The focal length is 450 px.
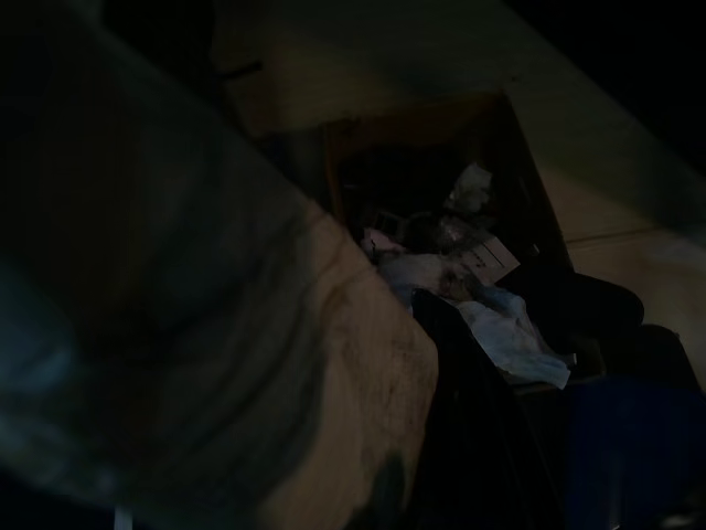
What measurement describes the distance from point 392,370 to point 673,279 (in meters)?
0.91

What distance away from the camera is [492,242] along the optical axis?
0.64 m

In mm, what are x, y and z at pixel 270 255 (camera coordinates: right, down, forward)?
(-13, -1, 69)

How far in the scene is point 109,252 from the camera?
2.29 inches

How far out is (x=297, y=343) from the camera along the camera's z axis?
0.07m

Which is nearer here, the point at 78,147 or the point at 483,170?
the point at 78,147

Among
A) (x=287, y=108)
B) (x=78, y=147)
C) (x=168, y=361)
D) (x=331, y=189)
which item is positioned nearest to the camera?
(x=168, y=361)

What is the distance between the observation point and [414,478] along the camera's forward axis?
0.229 ft

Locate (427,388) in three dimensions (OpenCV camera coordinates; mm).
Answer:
(11, 20, 72)

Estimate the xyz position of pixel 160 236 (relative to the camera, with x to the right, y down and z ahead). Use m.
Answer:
(-0.027, -0.004, 0.062)

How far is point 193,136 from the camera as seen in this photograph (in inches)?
2.80

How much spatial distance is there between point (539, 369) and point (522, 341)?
3.9 centimetres

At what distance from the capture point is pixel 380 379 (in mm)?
70

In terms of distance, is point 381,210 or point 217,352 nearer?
point 217,352

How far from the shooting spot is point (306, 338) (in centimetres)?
6.7

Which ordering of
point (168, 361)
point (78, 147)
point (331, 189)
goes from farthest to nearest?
point (331, 189) > point (78, 147) > point (168, 361)

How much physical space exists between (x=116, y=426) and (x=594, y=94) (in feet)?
3.50

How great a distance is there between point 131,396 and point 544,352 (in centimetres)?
59.2

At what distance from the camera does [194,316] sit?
6.1 centimetres

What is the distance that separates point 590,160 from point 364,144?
44.7cm

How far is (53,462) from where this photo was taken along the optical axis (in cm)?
5.6

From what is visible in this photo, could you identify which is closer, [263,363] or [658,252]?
[263,363]

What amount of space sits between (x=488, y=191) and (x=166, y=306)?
30.66 inches
